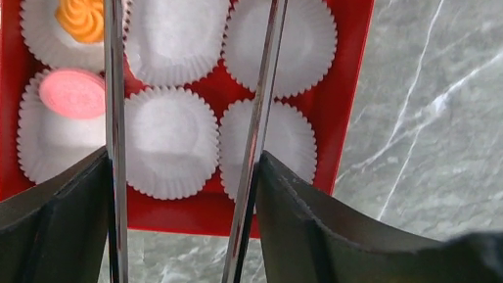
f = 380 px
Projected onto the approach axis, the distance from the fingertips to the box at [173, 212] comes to 2.7 centimetres.
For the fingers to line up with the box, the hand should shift 1.2 centimetres left.
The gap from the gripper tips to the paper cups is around 11.6 centimetres.
